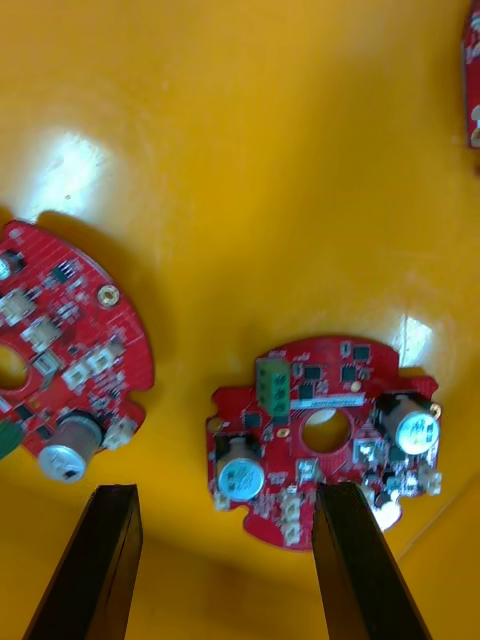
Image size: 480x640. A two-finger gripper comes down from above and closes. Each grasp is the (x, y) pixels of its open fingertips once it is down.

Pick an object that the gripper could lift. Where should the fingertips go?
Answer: [[185, 462], [292, 467]]

